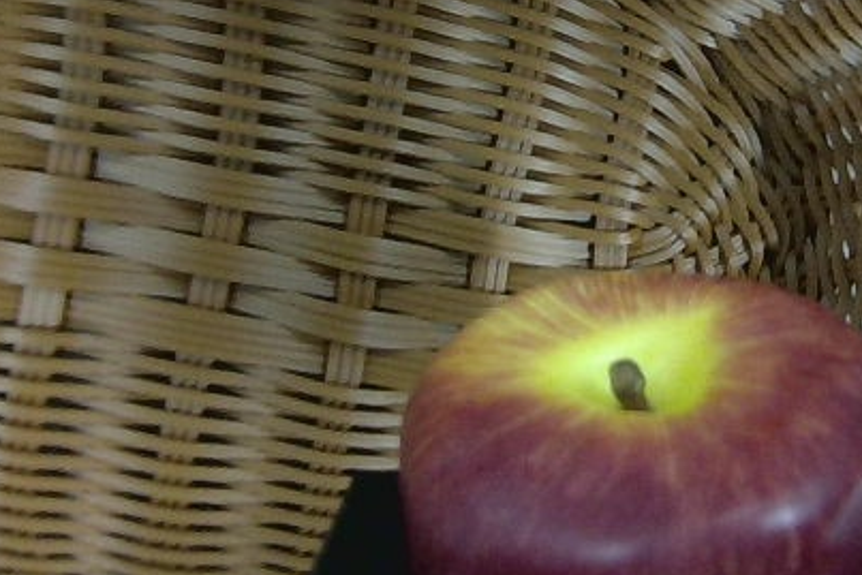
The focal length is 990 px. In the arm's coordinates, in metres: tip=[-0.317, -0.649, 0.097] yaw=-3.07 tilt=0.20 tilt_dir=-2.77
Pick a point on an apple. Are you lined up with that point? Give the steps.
Apple: at (657, 464)
Spot straight below the gripper: (647, 510)
Offset right in the picture ~ -0.008 m
Offset up in the picture ~ 0.021 m
Picture right, in the arm's axes = (cos(yaw), sin(yaw)) = (cos(-3.07), sin(-3.07)) = (-0.997, -0.072)
Picture up, in the arm's axes = (-sin(yaw), cos(yaw)) = (0.072, -0.997)
Move = offset right * picture right + offset up * picture up = -0.008 * (-0.997, -0.072) + 0.021 * (0.072, -0.997) = (0.009, -0.020) m
New position = tip + move = (-0.317, -0.649) + (0.009, -0.020) = (-0.308, -0.669) m
Length of the move = sqrt(0.009**2 + (-0.020)**2) = 0.022 m
Lined up (within 0.02 m)? 0.022 >= 0.02, so no
